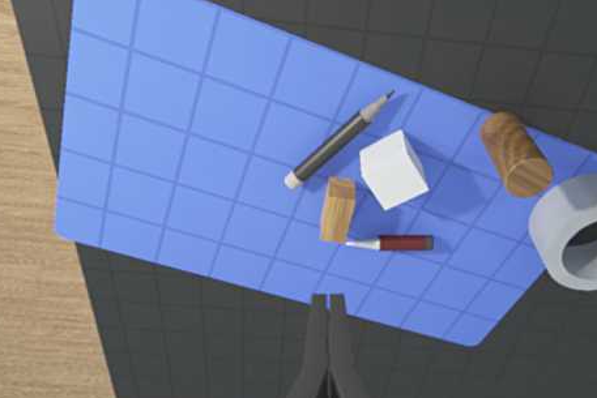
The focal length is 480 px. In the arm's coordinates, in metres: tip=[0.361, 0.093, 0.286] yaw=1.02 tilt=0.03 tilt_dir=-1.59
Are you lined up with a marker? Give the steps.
Marker: at (335, 144)
Spot straight below the gripper: (332, 43)
Offset right in the image ~ 0.001 m
Offset up in the image ~ -0.082 m
Image right, in the arm's axes = (cos(yaw), sin(yaw)) = (cos(1.02), sin(1.02)) = (0.523, 0.852)
Image up, in the arm's axes = (-sin(yaw), cos(yaw)) = (-0.852, 0.523)
Move = offset right * image right + offset up * image up = 0.001 * (0.523, 0.852) + (-0.082) * (-0.852, 0.523) = (0.070, -0.042) m
Goal = tip + move = (0.361, 0.093) + (0.070, -0.042) = (0.431, 0.051) m
Distance to move = sqrt(0.070**2 + (-0.042)**2) = 0.082 m
Lined up (within 0.02 m)? 0.082 >= 0.02, so no
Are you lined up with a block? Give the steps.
Block: at (392, 170)
Spot straight below the gripper: (332, 43)
Offset right in the image ~ 0.049 m
Offset up in the image ~ -0.091 m
Image right, in the arm's axes = (cos(yaw), sin(yaw)) = (cos(1.02), sin(1.02)) = (0.523, 0.852)
Image up, in the arm's axes = (-sin(yaw), cos(yaw)) = (-0.852, 0.523)
Move = offset right * image right + offset up * image up = 0.049 * (0.523, 0.852) + (-0.091) * (-0.852, 0.523) = (0.103, -0.006) m
Goal = tip + move = (0.361, 0.093) + (0.103, -0.006) = (0.464, 0.087) m
Distance to move = sqrt(0.103**2 + (-0.006)**2) = 0.103 m
Lined up (within 0.02 m)? 0.103 >= 0.02, so no
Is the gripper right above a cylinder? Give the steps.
Cylinder: at (515, 155)
Spot straight below the gripper: (332, 43)
Offset right in the image ~ 0.135 m
Offset up in the image ~ -0.061 m
Image right, in the arm's axes = (cos(yaw), sin(yaw)) = (cos(1.02), sin(1.02)) = (0.523, 0.852)
Image up, in the arm's axes = (-sin(yaw), cos(yaw)) = (-0.852, 0.523)
Move = offset right * image right + offset up * image up = 0.135 * (0.523, 0.852) + (-0.061) * (-0.852, 0.523) = (0.123, 0.083) m
Goal = tip + move = (0.361, 0.093) + (0.123, 0.083) = (0.484, 0.176) m
Distance to move = sqrt(0.123**2 + 0.083**2) = 0.148 m
Lined up (within 0.02 m)? 0.148 >= 0.02, so no
